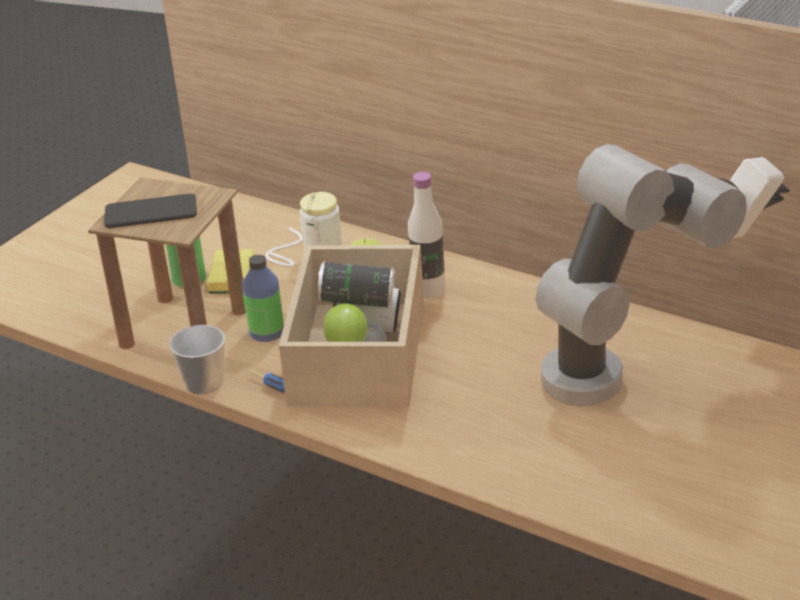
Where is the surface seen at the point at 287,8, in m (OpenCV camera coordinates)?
(-0.222, -0.575, 2.974)

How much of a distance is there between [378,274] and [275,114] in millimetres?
781

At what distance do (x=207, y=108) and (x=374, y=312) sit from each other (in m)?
0.916

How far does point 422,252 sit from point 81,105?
8.545 ft

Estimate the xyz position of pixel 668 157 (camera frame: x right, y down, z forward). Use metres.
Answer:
(0.474, -0.251, 2.658)

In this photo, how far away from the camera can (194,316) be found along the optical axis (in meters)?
2.506

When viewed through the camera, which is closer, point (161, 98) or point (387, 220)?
point (387, 220)

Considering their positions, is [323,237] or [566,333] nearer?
[566,333]

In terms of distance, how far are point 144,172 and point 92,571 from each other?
0.830 meters

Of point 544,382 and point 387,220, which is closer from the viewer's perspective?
point 544,382

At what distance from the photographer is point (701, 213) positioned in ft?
7.485

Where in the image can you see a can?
(356, 284)

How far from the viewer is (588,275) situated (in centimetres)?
230.6

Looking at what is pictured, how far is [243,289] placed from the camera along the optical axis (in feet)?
8.392

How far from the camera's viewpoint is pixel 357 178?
3.103m

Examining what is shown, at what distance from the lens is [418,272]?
101.19 inches

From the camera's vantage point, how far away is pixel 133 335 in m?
2.608

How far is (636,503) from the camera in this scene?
2.195m
